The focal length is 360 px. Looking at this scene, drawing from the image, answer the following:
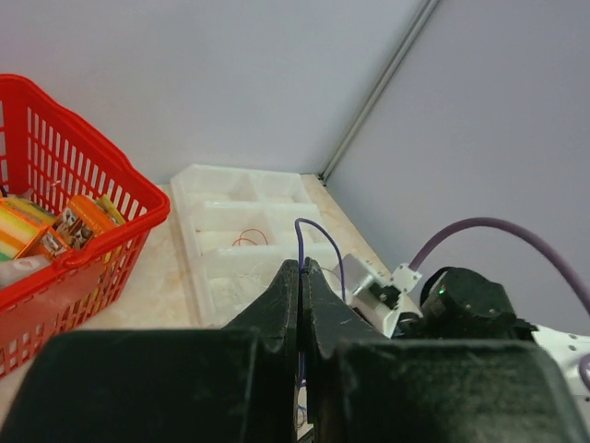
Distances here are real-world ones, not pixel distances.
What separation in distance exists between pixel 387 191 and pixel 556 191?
405 millimetres

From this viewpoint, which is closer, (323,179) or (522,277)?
(522,277)

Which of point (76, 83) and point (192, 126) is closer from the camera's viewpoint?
point (76, 83)

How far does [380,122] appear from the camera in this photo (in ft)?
3.309

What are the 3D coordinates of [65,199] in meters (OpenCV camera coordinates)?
(-0.367, -0.035, 0.560)

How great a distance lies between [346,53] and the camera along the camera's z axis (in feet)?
2.793

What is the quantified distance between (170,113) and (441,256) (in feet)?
2.351

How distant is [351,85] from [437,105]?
22.5 centimetres

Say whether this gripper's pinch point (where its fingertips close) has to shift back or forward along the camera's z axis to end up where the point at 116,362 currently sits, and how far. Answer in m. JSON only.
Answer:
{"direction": "back", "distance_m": 0.117}

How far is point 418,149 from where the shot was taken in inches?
36.77

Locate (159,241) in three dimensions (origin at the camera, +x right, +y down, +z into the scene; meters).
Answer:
(-0.282, 0.039, 0.719)

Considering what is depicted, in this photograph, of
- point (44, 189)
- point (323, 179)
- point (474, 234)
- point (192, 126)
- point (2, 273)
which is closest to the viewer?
point (2, 273)

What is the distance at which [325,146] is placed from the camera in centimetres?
108.8

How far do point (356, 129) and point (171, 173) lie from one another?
1.779 ft

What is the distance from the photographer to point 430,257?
936 mm

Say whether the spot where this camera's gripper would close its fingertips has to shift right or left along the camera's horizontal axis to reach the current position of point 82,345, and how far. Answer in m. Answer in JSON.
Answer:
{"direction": "left", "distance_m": 0.021}

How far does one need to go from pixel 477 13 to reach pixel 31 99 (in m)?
0.869

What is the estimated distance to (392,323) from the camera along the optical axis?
0.310 meters

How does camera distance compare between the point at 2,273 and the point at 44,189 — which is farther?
the point at 44,189

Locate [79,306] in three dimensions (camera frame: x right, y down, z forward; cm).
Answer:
(-30.1, 11.6, 48.8)

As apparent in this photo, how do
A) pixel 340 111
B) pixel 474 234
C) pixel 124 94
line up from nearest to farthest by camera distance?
pixel 124 94, pixel 474 234, pixel 340 111

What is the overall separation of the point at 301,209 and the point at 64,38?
0.545 m

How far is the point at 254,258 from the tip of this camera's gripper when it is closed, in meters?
0.570

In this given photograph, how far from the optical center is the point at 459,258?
0.884 m

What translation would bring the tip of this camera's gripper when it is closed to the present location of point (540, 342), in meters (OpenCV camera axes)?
(0.255, 0.109, 0.229)

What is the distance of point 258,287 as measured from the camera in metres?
0.741

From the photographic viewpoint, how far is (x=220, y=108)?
77.5 cm
